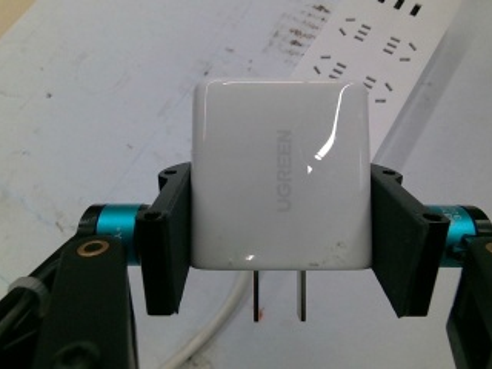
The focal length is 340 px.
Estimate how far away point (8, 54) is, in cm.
32.8
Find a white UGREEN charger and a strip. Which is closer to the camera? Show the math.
White UGREEN charger: pixel (279, 185), depth: about 7.6 cm
Strip: pixel (375, 46), depth: about 26.1 cm
Depths: 7.6 < 26.1
Closer to the camera: white UGREEN charger
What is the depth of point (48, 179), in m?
0.28
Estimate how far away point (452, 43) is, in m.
0.29
